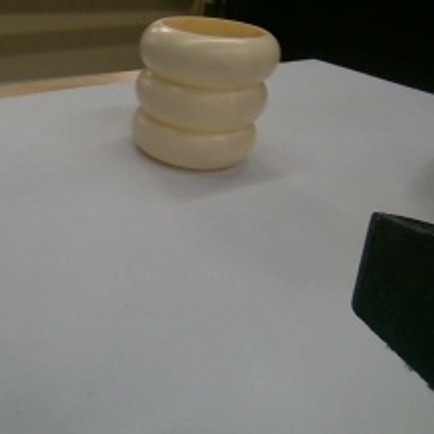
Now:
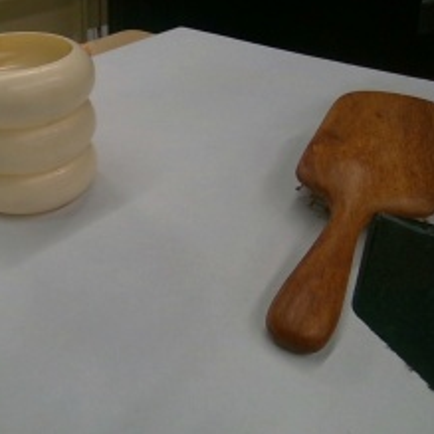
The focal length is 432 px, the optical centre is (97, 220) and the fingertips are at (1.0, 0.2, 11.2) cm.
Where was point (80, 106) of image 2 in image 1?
[258, 83]
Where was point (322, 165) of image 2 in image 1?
out of view
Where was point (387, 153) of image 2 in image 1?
out of view
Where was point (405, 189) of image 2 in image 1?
out of view
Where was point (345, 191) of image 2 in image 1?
out of view
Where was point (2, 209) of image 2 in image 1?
[170, 159]
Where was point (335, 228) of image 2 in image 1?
out of view
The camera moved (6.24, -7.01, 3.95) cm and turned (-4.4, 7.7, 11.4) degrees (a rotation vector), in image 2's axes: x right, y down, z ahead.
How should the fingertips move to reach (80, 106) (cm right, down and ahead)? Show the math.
Same point in image 1: (258, 83)
Lens distortion: small
With the camera's turn undone = (258, 83) rotated by (4.4, -7.7, -11.4) degrees = (166, 28)
Parallax in x = 166 - 80 = 86 px
Pixels from centre = 166 - 97 = 69 px
Depth = (focal length · move right - pixels from centre · move ahead) / parallax = (432 · 6.24 - 69 · 3.95) / 86 = (2695.68 - 272.55) / 86 = 2423.13 / 86 = 28.2 cm
Right of the camera = (x - centre x) · depth / focal length = (80 - 97) · 28.2 / 432 = -1.1 cm
Down from the camera = (y - centre y) · depth / focal length = (106 - 220) · 28.2 / 432 = -7.4 cm
Offset = (right, down, depth) - fingertips = (-1.1, -7.4, 28.2) - (1.0, 0.2, 11.2) = (-2.1, -7.6, 17.0) cm
Would closing now pinch that exact spot? no
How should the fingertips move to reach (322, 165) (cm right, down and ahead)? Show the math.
Same point in image 1: out of view, so can't triangulate
Depth by eye ≈ 27.9 cm
Right of the camera = (x - centre x) · depth / focal length = (322 - 97) · 27.9 / 432 = 14.5 cm
Down from the camera = (y - centre y) · depth / focal length = (165 - 220) · 27.9 / 432 = -3.6 cm
Offset = (right, down, depth) - fingertips = (14.5, -3.6, 27.9) - (1.0, 0.2, 11.2) = (13.5, -3.8, 16.7) cm
Would closing now pinch that exact spot? no
